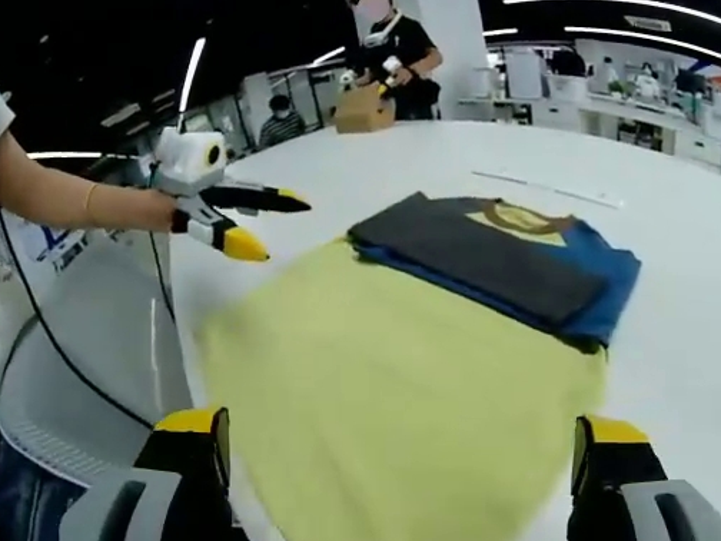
[INFO] the spot at 621,305 depth: 18.8 centimeters.
[INFO] estimated depth of the spot at 414,289: 29.2 centimeters.
[INFO] the spot at 475,189 depth value: 47.5 centimeters.
[INFO] spatial distance the spot at 246,106 to the spot at 384,355: 582.0 centimeters.
[INFO] the spot at 246,106 z-depth: 469.9 centimeters.
